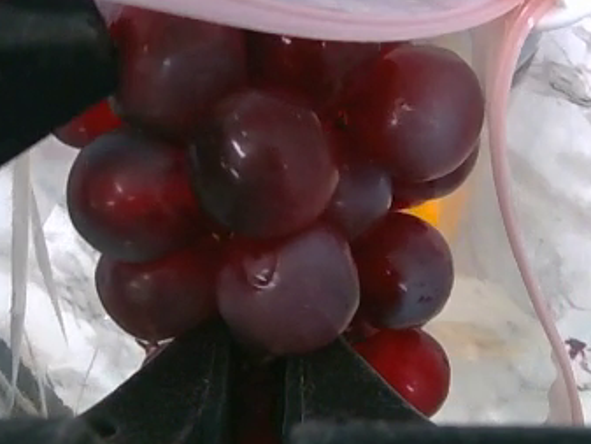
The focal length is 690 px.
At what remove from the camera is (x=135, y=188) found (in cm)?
10.3

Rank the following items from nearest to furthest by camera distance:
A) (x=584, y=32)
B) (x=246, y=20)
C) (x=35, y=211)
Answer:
(x=246, y=20) < (x=584, y=32) < (x=35, y=211)

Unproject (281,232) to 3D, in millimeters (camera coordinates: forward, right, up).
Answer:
(101, -2, -2)

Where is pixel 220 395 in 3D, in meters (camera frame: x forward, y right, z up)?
(0.088, -0.010, -0.022)

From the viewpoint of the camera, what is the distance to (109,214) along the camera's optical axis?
103 millimetres

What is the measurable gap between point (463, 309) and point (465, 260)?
0.023 meters

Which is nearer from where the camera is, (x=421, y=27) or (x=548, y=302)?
(x=421, y=27)

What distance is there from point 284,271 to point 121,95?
36mm

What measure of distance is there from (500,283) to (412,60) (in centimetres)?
22.1

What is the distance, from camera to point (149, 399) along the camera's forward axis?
85mm

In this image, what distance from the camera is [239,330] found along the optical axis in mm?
104

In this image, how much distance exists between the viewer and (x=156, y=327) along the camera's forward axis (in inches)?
4.38

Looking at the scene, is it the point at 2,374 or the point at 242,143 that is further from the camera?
the point at 2,374

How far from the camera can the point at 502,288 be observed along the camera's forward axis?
1.040ft

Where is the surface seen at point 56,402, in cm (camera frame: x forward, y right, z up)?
(39.3, -13.6, -10.3)

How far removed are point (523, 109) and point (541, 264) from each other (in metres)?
0.071

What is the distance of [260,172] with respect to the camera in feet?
0.315

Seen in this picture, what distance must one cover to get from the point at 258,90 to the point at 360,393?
4.8cm

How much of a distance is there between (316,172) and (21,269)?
0.335 m

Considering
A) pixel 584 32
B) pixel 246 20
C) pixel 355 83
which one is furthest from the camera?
pixel 584 32

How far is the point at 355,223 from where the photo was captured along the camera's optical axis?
123 mm

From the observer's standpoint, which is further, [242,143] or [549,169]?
[549,169]

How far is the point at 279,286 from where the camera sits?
0.099 metres
